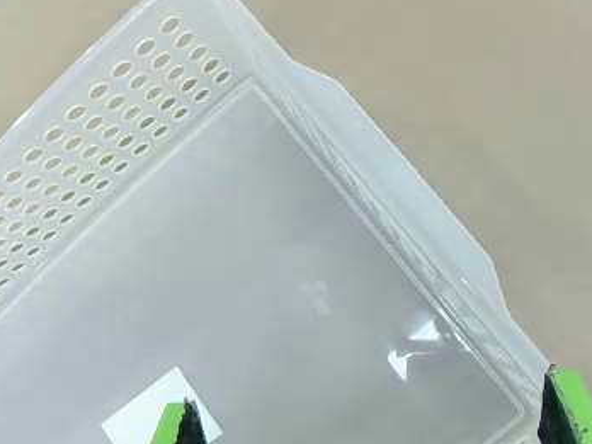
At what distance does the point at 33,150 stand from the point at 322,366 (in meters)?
0.14

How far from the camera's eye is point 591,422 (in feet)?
0.34

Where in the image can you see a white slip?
(148,412)

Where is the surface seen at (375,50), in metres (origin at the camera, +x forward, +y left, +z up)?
(0.251, -0.033, 0.072)

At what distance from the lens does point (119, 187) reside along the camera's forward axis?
268mm

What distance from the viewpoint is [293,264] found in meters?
0.25

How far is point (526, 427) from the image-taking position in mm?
220

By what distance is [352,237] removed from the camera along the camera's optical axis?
0.25m

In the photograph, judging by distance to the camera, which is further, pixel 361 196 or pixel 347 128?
pixel 361 196

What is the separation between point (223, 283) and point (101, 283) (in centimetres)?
6.0

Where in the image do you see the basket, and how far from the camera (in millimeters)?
[58, 164], 236 millimeters

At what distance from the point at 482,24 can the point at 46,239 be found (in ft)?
0.70

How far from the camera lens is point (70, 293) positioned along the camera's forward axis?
10.79 inches

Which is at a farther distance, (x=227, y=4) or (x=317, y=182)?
(x=317, y=182)

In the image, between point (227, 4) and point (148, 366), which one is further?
point (148, 366)

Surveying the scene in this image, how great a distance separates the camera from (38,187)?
239mm

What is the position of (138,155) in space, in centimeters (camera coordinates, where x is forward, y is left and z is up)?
(26.0, 6.8, 2.8)

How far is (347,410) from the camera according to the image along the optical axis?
0.24 metres

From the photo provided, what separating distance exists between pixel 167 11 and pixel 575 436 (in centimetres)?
17.7
